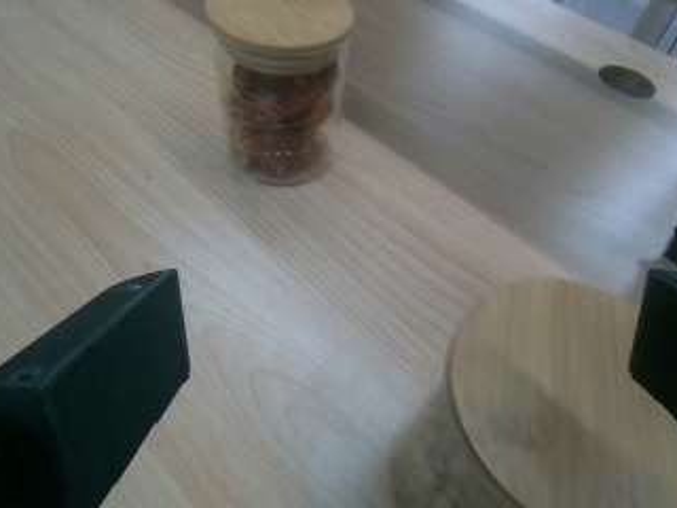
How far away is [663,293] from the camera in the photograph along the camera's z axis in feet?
0.259

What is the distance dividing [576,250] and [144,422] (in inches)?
9.14

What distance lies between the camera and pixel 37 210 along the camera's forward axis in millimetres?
230

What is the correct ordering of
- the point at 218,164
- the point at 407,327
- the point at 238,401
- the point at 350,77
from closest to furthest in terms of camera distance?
1. the point at 238,401
2. the point at 407,327
3. the point at 218,164
4. the point at 350,77

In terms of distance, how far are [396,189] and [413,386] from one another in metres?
0.114

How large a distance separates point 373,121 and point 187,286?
0.157 metres

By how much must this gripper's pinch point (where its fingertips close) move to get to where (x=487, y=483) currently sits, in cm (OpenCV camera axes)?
(1.4, 4.0, -2.0)

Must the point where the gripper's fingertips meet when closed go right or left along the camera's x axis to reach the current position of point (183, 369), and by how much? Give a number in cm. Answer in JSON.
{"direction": "left", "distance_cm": 4.5}

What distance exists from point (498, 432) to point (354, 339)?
0.111 meters

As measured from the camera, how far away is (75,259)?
8.48 inches

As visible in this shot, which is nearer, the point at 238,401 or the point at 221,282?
the point at 238,401

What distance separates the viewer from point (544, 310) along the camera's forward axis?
112 millimetres

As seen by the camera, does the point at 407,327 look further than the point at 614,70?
No

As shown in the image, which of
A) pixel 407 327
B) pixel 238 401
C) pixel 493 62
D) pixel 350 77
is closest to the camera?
pixel 238 401

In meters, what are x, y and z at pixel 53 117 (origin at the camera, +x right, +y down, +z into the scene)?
(-0.161, -0.077, 0.271)

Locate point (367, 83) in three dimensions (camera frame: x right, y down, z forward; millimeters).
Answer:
(20, -118, 318)

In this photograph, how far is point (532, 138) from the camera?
0.976 ft

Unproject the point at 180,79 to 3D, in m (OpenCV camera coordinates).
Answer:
(-0.101, -0.112, 0.302)

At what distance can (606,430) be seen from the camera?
0.095 metres

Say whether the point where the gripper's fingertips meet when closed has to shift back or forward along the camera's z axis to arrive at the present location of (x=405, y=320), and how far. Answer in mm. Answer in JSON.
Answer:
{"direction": "forward", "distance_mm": 96}

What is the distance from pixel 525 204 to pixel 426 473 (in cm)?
18.1

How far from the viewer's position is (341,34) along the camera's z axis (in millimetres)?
208

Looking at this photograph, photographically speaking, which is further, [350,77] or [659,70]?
[659,70]

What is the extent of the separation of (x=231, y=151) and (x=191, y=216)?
49 millimetres

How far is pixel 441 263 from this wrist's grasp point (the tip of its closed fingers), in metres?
0.123

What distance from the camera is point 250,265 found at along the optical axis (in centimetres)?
22.1

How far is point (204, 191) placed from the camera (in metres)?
0.246
